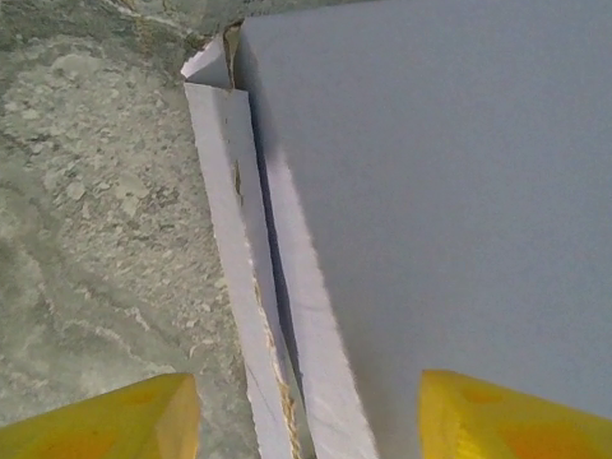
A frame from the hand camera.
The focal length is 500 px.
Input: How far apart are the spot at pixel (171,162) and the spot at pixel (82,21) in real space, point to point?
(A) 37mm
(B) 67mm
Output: (A) 37mm
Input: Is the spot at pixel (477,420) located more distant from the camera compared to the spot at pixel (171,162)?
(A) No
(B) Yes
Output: (A) No
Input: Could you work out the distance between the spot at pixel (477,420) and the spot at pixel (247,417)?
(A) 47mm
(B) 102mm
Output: (B) 102mm
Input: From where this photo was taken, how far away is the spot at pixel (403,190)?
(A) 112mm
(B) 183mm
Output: (A) 112mm
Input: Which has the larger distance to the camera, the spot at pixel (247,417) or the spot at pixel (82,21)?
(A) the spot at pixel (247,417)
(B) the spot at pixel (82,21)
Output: (A) the spot at pixel (247,417)
